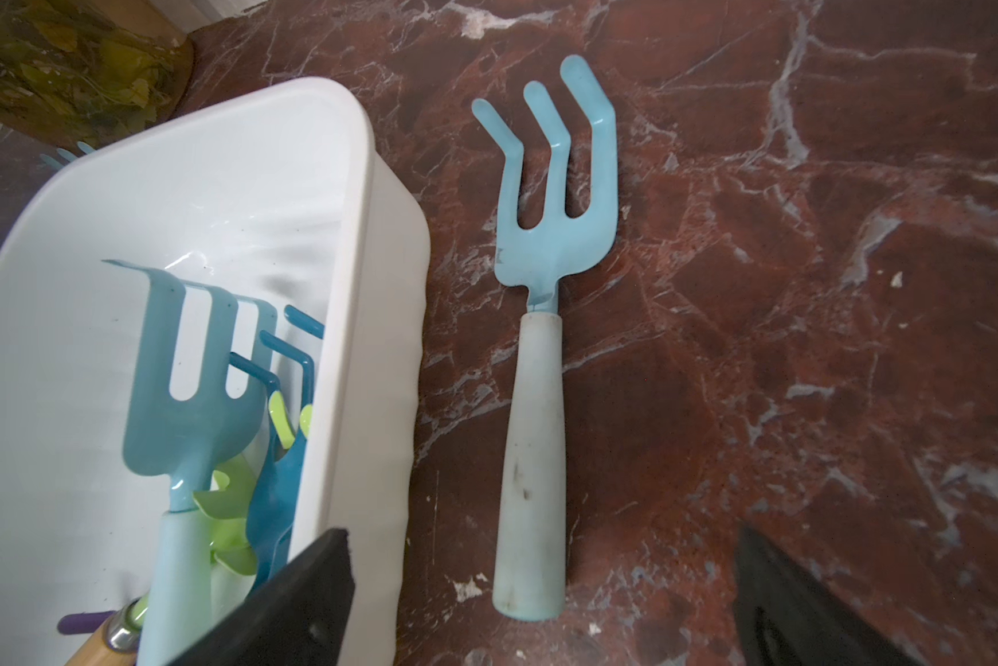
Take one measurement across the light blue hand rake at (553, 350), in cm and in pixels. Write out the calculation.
Physical span ≈ 19.5 cm
Edge pixels: (542, 85), (564, 589)
Span in the image = sqrt((564 - 542)^2 + (589 - 85)^2) = 504 px
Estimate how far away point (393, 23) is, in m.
0.28
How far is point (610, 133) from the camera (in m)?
0.17
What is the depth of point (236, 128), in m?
0.18
